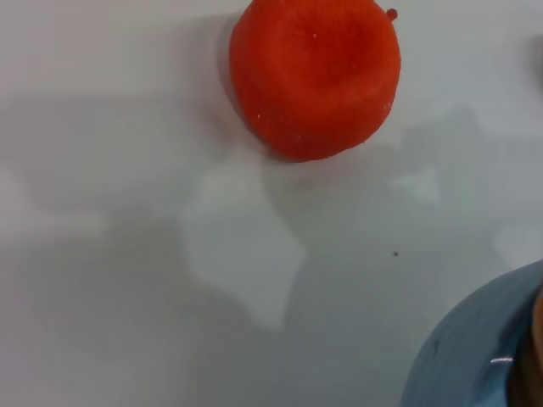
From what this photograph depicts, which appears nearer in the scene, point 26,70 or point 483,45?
point 26,70

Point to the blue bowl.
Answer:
(475,355)

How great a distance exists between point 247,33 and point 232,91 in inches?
1.62

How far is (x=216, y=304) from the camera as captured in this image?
0.232 meters

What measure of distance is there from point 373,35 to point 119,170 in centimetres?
13.0

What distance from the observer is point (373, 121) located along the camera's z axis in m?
0.237

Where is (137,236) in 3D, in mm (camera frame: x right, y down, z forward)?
(-57, 14, 230)

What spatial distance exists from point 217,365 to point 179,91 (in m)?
0.131

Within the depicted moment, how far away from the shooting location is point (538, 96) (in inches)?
13.23

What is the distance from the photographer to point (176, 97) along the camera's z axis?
0.255 m

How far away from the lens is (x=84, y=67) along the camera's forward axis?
24.4cm

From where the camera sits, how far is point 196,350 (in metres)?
0.224

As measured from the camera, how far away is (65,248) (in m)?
0.219

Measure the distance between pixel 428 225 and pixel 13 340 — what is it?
0.206 meters

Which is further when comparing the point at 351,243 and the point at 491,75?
the point at 491,75

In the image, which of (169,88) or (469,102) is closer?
(169,88)

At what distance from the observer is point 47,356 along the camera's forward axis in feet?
0.674

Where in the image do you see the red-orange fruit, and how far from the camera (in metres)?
(315,77), 0.226 metres

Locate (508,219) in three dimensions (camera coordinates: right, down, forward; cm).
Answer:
(13.9, 0.8, 30.0)
